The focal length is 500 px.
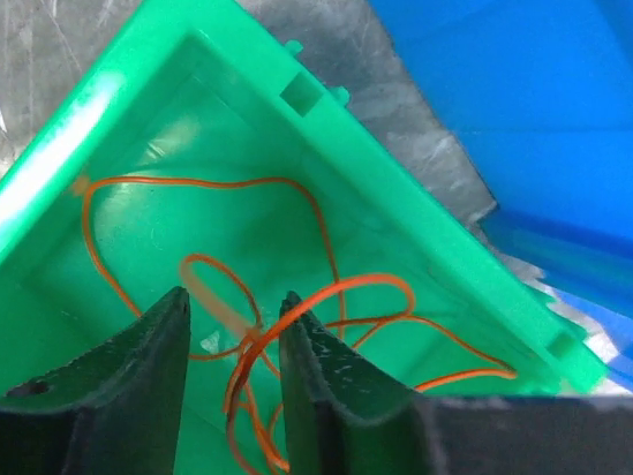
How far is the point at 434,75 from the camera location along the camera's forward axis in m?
0.172

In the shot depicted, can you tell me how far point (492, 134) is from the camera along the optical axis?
0.165 metres

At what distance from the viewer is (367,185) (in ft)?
0.367

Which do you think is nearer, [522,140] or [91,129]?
[91,129]

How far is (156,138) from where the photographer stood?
168 millimetres

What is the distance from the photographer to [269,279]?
0.619 feet

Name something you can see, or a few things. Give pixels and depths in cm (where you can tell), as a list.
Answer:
- orange cable [206,181]
- green bin [57,157]: 9.4 cm

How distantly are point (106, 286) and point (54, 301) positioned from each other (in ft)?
0.062

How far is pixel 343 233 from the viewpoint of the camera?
7.54 inches

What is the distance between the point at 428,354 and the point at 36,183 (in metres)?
0.164

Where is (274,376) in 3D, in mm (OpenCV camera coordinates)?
(-17, 55, 196)

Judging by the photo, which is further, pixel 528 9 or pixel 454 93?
pixel 454 93

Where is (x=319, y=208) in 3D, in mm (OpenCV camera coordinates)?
(1, -11, 187)

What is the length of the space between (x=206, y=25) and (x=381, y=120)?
10.6 cm

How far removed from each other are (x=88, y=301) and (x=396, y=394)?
0.136m

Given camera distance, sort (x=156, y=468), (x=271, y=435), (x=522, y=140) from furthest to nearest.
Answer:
(x=271, y=435)
(x=522, y=140)
(x=156, y=468)

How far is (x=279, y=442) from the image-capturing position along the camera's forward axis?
7.84 inches

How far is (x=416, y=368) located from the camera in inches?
8.23
